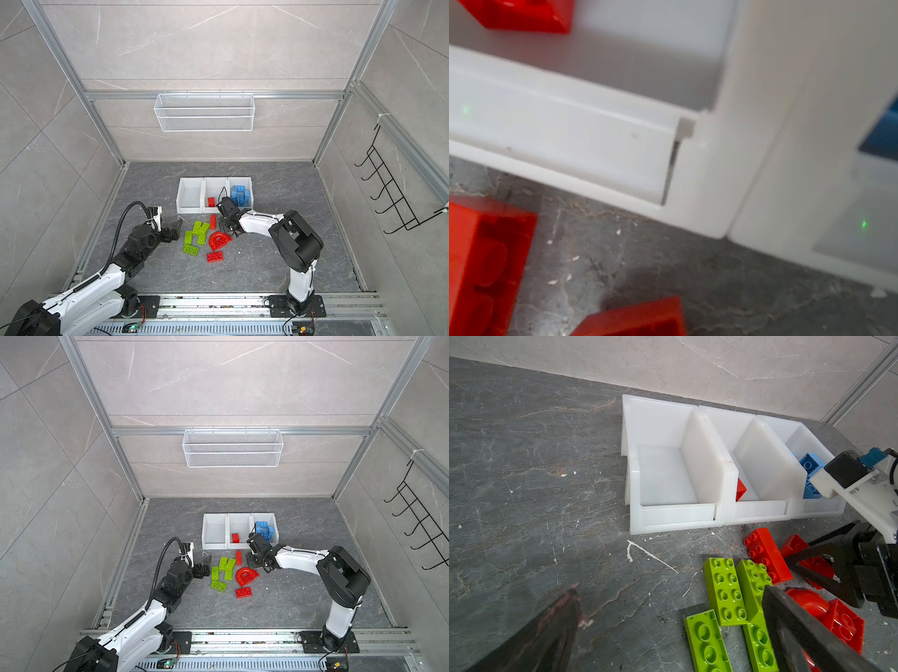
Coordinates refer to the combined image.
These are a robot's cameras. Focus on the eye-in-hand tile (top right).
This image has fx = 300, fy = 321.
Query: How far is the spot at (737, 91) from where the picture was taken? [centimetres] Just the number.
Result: 4.6
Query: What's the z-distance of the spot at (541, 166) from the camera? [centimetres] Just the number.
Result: 6.9
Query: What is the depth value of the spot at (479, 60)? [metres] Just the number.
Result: 0.060
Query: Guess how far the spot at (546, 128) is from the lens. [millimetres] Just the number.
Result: 64
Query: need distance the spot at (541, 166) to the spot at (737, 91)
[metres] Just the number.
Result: 0.048
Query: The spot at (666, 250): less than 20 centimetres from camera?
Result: yep
